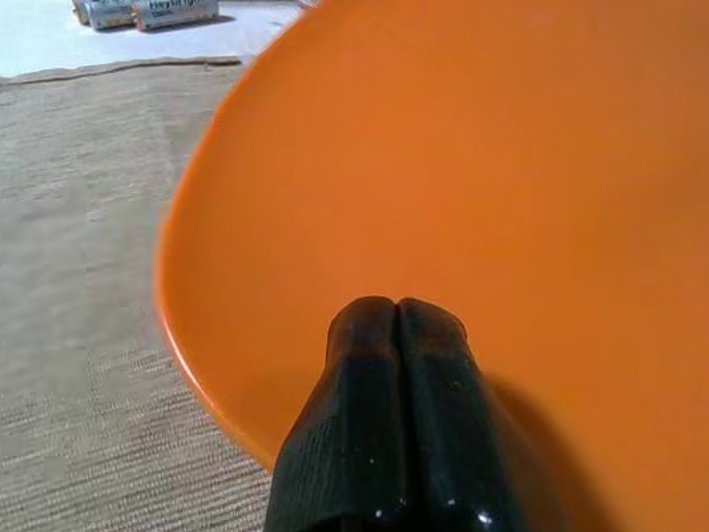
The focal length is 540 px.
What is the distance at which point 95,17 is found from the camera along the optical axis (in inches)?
11.57

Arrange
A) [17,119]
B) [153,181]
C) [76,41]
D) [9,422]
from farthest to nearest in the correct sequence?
[76,41] > [17,119] > [153,181] > [9,422]

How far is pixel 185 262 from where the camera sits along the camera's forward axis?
0.449 ft

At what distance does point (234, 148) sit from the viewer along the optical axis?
0.165m

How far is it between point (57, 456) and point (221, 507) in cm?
3.7

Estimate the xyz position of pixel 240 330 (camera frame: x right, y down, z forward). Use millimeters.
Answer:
(-26, 15, 122)

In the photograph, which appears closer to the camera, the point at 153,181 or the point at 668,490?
the point at 668,490

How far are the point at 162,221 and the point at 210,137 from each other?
0.031 meters

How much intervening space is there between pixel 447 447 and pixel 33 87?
251 mm

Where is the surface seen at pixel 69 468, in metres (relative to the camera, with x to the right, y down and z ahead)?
(-0.057, 0.041, 0.106)

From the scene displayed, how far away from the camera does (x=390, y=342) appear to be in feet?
0.269

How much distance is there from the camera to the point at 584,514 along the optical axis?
8.8 centimetres

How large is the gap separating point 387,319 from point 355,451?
3.2 centimetres

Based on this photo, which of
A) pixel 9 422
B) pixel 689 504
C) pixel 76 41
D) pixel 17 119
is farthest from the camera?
pixel 76 41

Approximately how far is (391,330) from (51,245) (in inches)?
4.67

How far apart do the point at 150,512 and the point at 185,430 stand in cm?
1.7

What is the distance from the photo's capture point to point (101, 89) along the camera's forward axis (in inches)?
9.23

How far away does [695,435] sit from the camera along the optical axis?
97mm

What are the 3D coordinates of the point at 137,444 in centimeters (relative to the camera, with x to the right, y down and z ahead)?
(-4.4, 3.7, 10.9)

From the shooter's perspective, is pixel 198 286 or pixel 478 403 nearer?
pixel 478 403

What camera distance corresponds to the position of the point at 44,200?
17.4 centimetres

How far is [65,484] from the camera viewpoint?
4.08 inches

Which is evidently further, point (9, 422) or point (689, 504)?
point (9, 422)
